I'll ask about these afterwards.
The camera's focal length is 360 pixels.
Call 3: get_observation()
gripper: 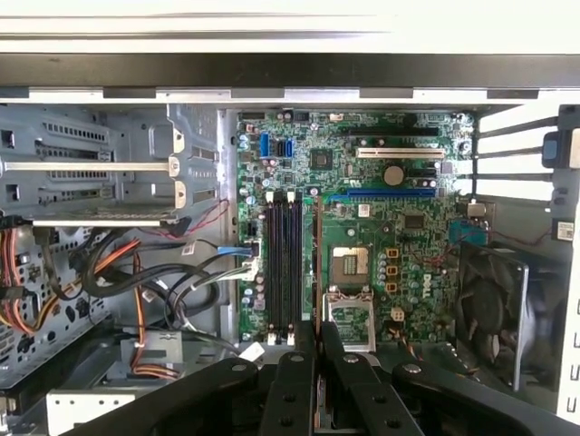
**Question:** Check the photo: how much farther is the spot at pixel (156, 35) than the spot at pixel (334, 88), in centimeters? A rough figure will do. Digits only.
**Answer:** 15

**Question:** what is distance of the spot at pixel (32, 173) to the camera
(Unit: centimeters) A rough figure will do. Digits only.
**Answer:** 26

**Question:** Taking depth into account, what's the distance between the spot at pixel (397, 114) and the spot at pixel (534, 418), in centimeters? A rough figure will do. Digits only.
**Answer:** 32

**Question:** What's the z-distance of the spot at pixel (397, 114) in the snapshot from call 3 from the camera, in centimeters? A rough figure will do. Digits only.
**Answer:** 36

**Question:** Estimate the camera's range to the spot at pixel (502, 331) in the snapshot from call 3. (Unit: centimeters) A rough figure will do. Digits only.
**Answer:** 26

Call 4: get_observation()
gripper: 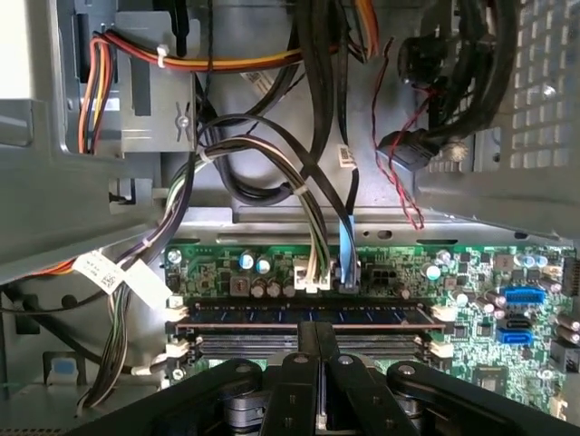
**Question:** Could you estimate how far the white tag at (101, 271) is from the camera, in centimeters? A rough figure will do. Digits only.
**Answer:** 18

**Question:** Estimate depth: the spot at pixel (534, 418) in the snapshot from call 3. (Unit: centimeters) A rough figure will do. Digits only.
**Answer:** 8

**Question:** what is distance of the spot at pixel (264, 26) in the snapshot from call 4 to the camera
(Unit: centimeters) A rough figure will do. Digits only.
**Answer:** 21

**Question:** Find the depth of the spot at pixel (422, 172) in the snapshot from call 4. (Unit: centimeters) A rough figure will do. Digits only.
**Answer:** 20

